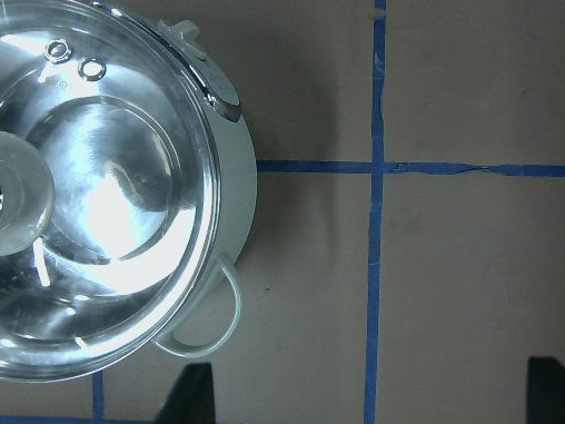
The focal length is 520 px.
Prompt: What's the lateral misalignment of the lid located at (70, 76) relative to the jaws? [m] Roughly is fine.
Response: left 0.19

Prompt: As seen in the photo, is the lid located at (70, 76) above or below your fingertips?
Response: above

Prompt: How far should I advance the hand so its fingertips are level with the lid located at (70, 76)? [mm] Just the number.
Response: 208

